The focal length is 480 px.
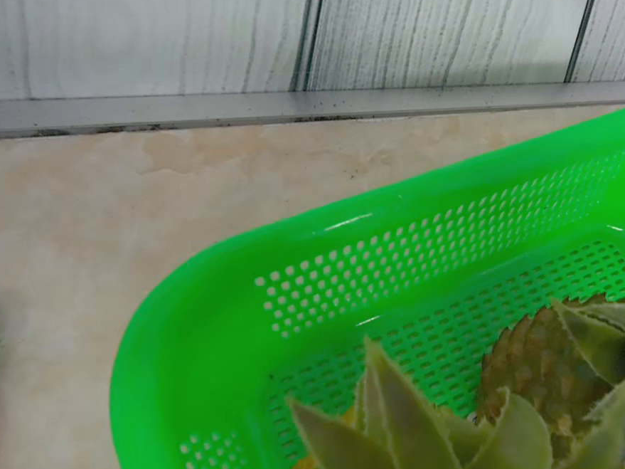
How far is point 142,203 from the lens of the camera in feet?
1.09

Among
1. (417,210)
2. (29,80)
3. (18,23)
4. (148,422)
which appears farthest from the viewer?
(29,80)

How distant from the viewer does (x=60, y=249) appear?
1.046ft

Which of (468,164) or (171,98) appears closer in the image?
(468,164)

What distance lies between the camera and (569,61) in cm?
36.4

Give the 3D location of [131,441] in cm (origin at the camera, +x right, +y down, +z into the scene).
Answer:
(-6.4, 7.4, 19.4)

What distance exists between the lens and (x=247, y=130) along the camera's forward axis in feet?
1.16

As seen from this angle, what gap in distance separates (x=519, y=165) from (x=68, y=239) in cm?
26.1

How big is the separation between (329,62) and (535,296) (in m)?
0.21

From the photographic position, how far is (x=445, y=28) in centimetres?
32.9

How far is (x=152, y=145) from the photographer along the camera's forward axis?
1.140ft

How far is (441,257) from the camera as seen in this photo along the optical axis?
278mm

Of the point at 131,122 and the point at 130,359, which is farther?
the point at 131,122

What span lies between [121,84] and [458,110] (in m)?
0.23

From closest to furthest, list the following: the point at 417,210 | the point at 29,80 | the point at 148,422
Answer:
the point at 148,422 → the point at 417,210 → the point at 29,80

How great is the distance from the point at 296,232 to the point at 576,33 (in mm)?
278

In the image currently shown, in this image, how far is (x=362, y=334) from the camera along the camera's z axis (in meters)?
0.29

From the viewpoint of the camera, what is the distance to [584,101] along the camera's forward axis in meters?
0.37

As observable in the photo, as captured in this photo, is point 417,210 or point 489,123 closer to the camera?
point 417,210

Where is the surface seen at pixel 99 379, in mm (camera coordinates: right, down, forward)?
(-110, 76, 291)

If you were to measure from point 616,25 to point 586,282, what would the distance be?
0.631ft

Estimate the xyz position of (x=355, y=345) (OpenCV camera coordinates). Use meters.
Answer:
(0.029, 0.064, 0.289)

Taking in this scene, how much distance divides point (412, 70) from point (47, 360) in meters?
0.28
